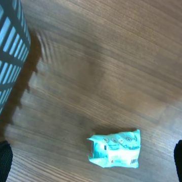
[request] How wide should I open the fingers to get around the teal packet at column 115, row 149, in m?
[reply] Close to 0.06 m.
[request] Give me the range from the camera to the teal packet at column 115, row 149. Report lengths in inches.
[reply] 12 in from the camera.
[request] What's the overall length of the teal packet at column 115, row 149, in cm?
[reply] Somewhere around 10 cm.
